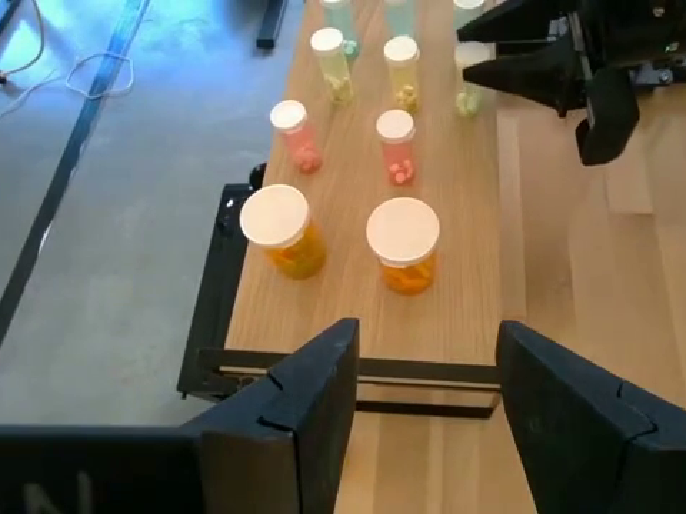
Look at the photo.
Which direction, right or left, gets the small pink medicine bottle at (287, 114) over to the white cap at (402, 227)?
right
In which horizontal direction in the image should the gripper be moved to increase its clearance from the yellowish bottle at (329, 36)?
right
From the white cap at (402, 227), is the small pink medicine bottle at (287, 114) down or up in the frame?
up
Picture-wise, does getting the yellowish bottle at (329, 36) to the white cap at (402, 227) require moving it down or up?
down
